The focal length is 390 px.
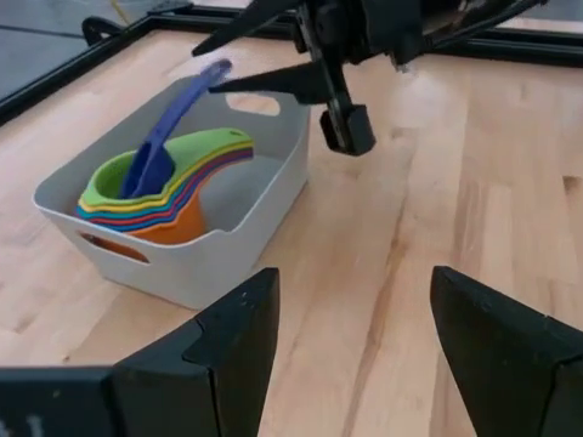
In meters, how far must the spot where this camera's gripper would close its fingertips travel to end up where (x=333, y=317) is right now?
0.170

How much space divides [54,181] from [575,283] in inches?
14.87

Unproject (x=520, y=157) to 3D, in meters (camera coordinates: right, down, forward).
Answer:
(0.230, -0.062, 0.377)

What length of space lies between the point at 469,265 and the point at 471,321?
232 millimetres

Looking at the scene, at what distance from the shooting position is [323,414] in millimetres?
226

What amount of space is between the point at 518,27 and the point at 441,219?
1.415 ft

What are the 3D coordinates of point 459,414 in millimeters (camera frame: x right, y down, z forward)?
(97, 113, 218)

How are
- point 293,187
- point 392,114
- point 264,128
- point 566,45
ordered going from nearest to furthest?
point 293,187
point 264,128
point 392,114
point 566,45

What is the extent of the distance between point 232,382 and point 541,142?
17.18 inches

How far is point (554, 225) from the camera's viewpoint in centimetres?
31.1

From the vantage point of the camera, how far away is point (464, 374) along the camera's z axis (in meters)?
0.085

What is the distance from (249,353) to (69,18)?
14.406 ft

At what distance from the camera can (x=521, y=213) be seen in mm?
324

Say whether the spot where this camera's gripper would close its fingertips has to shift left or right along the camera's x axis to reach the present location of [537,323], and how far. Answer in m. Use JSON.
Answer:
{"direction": "right", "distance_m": 0.027}

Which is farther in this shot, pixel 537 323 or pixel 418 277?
pixel 418 277

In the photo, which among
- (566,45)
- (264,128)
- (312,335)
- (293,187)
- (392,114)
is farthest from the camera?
(566,45)

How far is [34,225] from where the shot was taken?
369 millimetres

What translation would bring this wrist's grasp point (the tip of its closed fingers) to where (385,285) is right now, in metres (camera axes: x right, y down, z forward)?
(0.051, 0.029, 0.177)

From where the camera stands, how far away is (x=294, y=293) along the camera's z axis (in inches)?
11.39

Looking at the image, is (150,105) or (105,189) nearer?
(105,189)

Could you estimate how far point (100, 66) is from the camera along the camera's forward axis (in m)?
0.613

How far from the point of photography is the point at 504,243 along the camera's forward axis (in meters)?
0.303

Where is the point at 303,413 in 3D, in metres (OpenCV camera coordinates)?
(0.007, 0.114, 0.228)

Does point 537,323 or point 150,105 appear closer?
point 537,323

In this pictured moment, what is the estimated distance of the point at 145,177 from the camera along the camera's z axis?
0.274m

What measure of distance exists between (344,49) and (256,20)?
6.0 centimetres

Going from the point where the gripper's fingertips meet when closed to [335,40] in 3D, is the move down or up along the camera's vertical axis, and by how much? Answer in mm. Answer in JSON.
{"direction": "up", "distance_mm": 138}
